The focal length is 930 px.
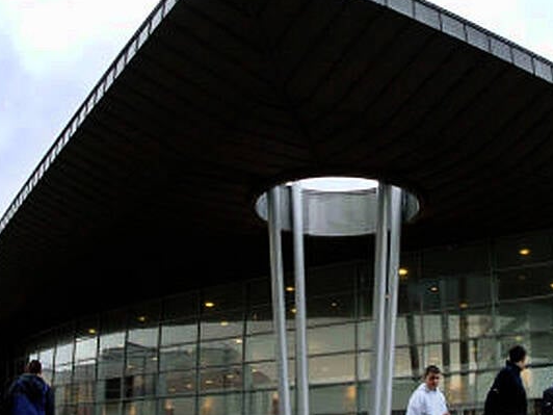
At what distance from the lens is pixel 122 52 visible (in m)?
13.4

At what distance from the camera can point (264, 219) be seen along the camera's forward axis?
20238mm

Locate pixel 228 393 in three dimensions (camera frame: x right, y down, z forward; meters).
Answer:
(-1.30, 5.03, 25.12)

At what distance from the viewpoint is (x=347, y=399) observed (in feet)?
73.0

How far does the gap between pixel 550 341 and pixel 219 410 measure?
9641 mm

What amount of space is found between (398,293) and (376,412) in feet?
15.0

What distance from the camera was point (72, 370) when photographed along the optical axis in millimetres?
32447

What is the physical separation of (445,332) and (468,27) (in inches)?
406

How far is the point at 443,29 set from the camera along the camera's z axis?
12063mm

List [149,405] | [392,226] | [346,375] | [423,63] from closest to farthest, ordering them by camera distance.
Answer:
1. [423,63]
2. [392,226]
3. [346,375]
4. [149,405]

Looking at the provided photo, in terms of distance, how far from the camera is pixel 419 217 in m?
19.7

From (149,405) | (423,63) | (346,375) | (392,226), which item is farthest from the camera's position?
(149,405)

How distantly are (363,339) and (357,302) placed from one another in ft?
3.17

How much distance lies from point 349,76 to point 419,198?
19.1 ft

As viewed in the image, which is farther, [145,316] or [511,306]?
[145,316]

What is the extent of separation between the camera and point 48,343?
35434mm

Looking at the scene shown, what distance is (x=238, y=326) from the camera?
25.4 m

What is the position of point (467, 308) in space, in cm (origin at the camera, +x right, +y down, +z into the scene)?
(434, 230, 2099)

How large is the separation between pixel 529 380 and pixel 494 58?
9225mm

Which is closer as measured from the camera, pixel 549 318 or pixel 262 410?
pixel 549 318

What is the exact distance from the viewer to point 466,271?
21.2 metres

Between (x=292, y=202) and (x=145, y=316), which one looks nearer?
(x=292, y=202)

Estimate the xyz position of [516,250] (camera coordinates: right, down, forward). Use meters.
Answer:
(5.34, 0.95, 20.50)
